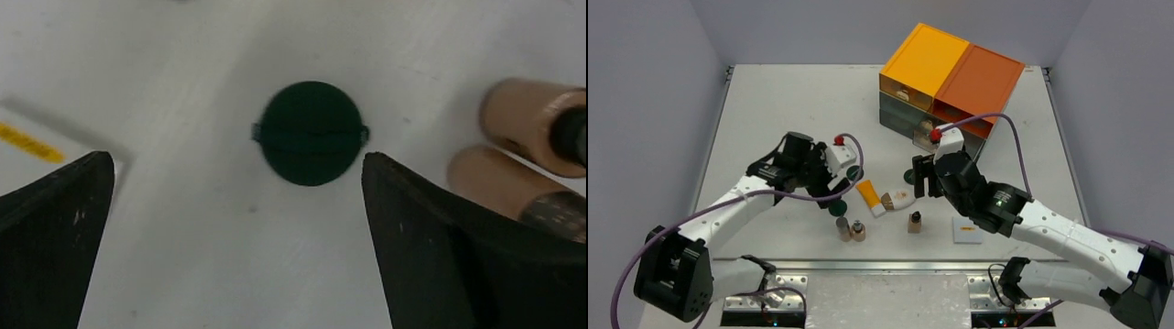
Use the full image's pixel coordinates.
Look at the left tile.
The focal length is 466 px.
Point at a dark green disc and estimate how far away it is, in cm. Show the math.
Location: (312, 133)
Opposite edges: (273, 170), (348, 95)
Apparent size = √((348 − 273)² + (170 − 95)²) = 106 px
True size ≈ 5.3 cm
Distance = focal length × true size / apparent size = 466 × 5.3 / 106 = 23.3 cm
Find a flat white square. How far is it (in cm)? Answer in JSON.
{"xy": [50, 140], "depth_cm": 23.6}
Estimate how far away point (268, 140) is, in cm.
23.6
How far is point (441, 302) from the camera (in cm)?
8.8
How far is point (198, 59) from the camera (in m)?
0.24
